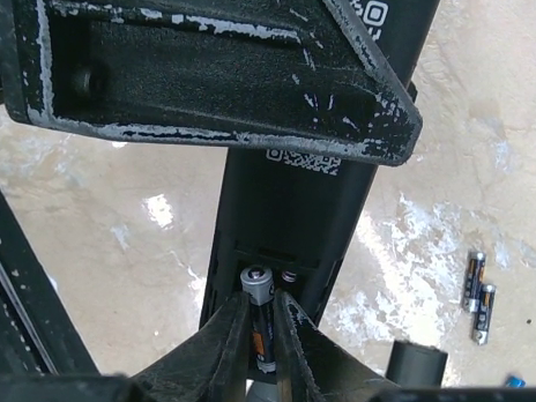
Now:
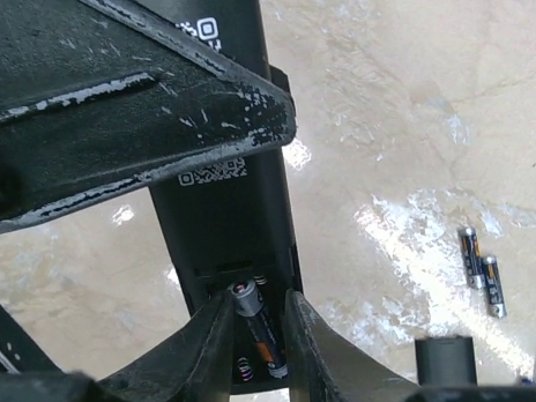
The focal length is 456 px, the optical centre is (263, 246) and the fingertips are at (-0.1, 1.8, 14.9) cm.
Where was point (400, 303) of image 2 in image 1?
[392, 302]
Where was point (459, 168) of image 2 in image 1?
[491, 193]
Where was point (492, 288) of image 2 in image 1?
[482, 315]
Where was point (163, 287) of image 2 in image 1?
[168, 217]
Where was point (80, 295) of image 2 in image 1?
[82, 199]
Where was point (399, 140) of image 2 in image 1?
[444, 148]
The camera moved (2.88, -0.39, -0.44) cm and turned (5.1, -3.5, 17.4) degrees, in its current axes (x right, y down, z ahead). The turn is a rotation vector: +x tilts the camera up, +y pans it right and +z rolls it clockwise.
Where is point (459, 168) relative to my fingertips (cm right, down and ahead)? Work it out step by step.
Match in image 1: (491, 193)
Lens distortion: small
With the camera's turn undone = (491, 193) rotated by (-5.1, 3.5, -17.4) degrees = (502, 161)
Disparity in x = 502 - 459 = 43 px
Pixels from centre = 502 - 263 = 239 px
Depth = (focal length · move right - pixels from centre · move ahead) / disparity = (456 · 2.88 - 239 · (-0.44)) / 43 = (1313.28 - (-105.16)) / 43 = 1418.44 / 43 = 33.0 cm
Right of the camera = (x - centre x) · depth / focal length = (459 - 263) · 33.0 / 456 = 14.2 cm
Down from the camera = (y - centre y) · depth / focal length = (168 - 246) · 33.0 / 456 = -5.6 cm
Offset = (right, down, depth) - fingertips = (14.2, -5.6, 33.0) - (-0.1, 1.8, 14.9) = (14.3, -7.4, 18.1) cm
Is that point where the fingertips would close? no
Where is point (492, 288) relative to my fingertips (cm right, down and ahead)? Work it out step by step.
Match in image 1: (482, 315)
Lens distortion: small
With the camera's turn undone = (482, 315) rotated by (-5.1, 3.5, -17.4) degrees = (537, 283)
Disparity in x = 537 - 492 = 45 px
Pixels from centre = 537 - 263 = 274 px
Depth = (focal length · move right - pixels from centre · move ahead) / disparity = (456 · 2.88 - 274 · (-0.44)) / 45 = (1313.28 - (-120.56)) / 45 = 1433.84 / 45 = 31.9 cm
Right of the camera = (x - centre x) · depth / focal length = (492 - 263) · 31.9 / 456 = 16.0 cm
Down from the camera = (y - centre y) · depth / focal length = (288 - 246) · 31.9 / 456 = 2.9 cm
Offset = (right, down, depth) - fingertips = (16.0, 2.9, 31.9) - (-0.1, 1.8, 14.9) = (16.1, 1.1, 17.0) cm
Is that point where the fingertips would close? no
